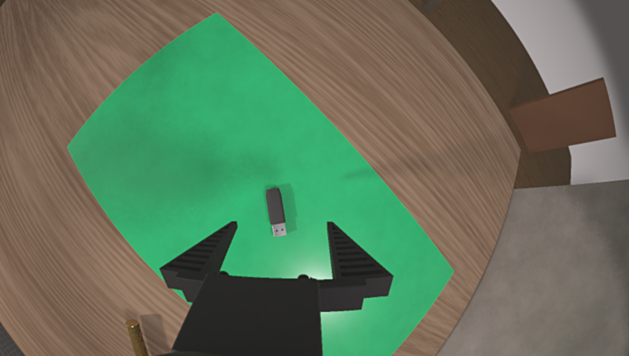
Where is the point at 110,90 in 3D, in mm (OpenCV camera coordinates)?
(-225, -96, 172)

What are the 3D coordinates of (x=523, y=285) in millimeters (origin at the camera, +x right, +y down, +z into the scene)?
(450, 233, 313)

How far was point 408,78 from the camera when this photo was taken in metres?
0.283

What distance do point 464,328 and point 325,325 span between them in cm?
40.4

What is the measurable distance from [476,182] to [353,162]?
0.760 feet

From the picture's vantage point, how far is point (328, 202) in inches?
9.20

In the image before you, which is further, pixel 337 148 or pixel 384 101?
pixel 384 101

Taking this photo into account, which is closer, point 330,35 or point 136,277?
point 136,277

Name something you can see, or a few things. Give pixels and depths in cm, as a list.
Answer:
- bolt (136,337): 14.4 cm
- USB stick (276,211): 21.0 cm

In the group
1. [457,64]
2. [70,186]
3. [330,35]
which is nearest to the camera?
[70,186]

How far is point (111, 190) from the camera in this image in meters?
0.169

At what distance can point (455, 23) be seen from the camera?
158.5 cm

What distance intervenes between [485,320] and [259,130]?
57.3 centimetres

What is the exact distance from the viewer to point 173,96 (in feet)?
0.640

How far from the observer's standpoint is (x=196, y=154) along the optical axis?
0.200m

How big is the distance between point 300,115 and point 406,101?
0.147m

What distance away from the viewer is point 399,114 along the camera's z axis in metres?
0.271

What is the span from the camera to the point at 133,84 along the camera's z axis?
181mm
